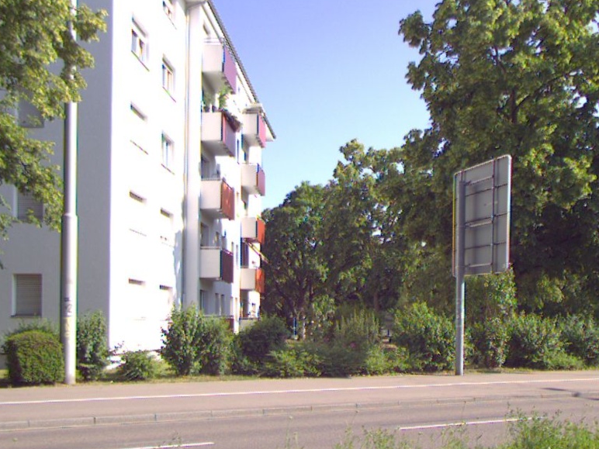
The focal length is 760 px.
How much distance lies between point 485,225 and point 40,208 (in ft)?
41.3

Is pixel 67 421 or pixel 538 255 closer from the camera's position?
pixel 67 421

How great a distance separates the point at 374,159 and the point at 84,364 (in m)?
39.8

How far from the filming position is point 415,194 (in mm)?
32994

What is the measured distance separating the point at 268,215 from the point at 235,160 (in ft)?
92.8

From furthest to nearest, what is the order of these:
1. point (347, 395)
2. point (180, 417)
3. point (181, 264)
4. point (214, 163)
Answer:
point (214, 163)
point (181, 264)
point (347, 395)
point (180, 417)

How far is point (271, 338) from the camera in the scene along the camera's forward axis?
2074cm

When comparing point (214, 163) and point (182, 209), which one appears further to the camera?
point (214, 163)

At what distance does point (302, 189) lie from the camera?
6443 centimetres

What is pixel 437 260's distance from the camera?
137 feet

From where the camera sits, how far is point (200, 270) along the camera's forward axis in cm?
3074

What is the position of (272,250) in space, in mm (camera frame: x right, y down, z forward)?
(-2250, 2119, 65292)

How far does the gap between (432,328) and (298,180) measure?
45.0m

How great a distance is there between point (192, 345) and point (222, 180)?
13382 millimetres

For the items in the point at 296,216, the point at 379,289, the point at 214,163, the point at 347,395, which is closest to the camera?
the point at 347,395

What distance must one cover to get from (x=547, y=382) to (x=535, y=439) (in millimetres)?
12010

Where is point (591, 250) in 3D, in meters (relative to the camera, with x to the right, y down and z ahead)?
(11.69, 1.02, 30.60)

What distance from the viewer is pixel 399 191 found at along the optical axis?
3291 cm

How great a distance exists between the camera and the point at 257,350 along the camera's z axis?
68.7 ft

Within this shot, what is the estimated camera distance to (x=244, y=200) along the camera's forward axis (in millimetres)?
44237

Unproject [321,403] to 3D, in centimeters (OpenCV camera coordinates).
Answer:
(42, 322, 1403)

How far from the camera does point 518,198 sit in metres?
28.8

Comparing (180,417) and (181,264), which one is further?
(181,264)
